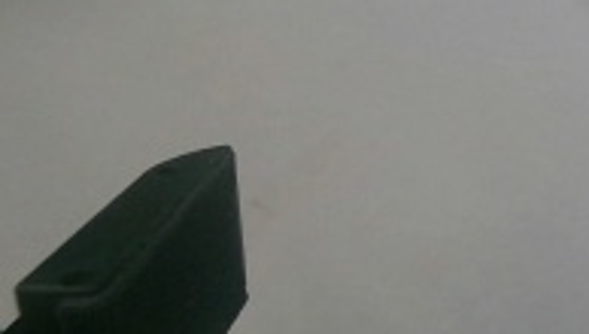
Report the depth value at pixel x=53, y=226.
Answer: about 8.0 inches
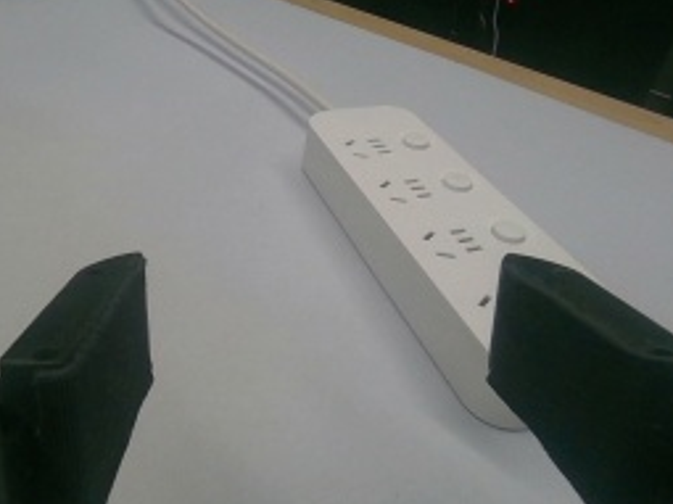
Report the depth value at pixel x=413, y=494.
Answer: about 7.6 inches
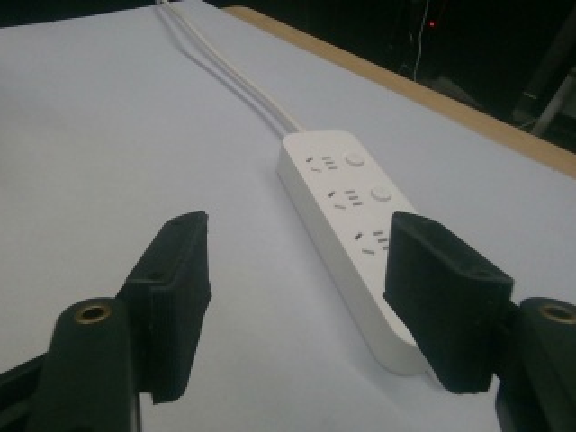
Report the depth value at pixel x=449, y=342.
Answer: about 3.1 inches
